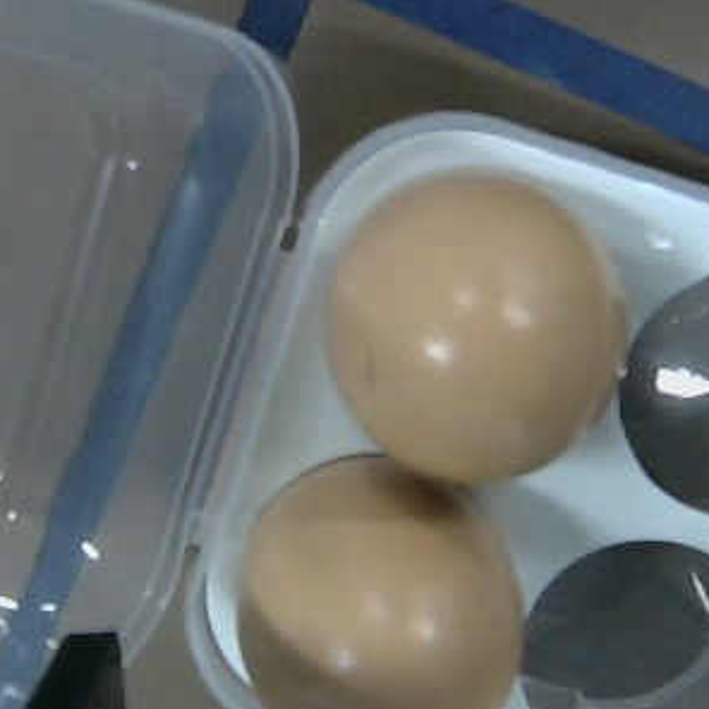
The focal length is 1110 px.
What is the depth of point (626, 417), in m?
0.189
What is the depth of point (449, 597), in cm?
14.7
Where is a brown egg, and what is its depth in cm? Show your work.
Pixel: (382, 609)
Endpoints: (238, 615), (520, 615)
Apparent size = 520 - 238 = 282 px
Physical size ~ 3.9 cm
Depth = focal length * physical size / apparent size = 1110 * 3.9 / 282 = 15.4 cm
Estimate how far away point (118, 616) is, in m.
0.207
